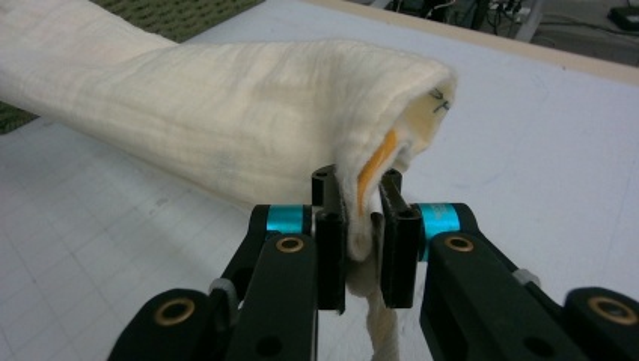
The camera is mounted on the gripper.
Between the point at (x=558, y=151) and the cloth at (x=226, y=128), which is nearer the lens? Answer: The cloth at (x=226, y=128), it seems.
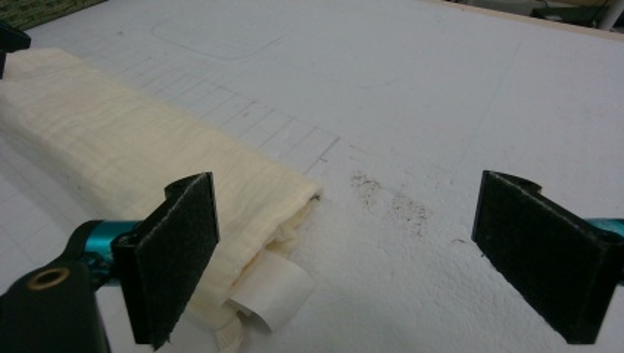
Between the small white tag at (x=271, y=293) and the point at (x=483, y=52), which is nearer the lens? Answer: The small white tag at (x=271, y=293), it seems.
